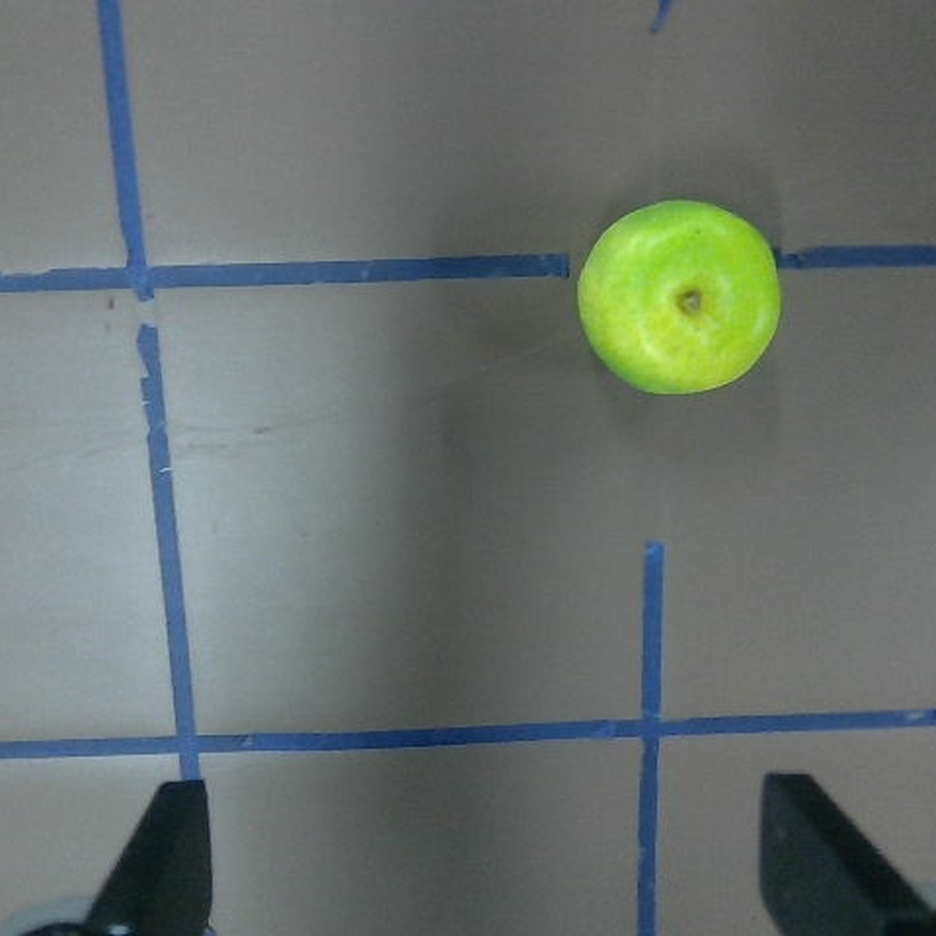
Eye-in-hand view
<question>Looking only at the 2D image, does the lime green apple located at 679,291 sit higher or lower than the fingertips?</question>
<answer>Higher.</answer>
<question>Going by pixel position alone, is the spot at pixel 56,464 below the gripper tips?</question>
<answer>No.</answer>
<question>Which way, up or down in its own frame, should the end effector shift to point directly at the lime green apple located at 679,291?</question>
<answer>Up.</answer>
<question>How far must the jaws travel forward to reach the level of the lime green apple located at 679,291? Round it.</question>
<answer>21 cm.</answer>
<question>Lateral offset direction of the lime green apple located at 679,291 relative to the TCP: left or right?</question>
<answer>Right.</answer>
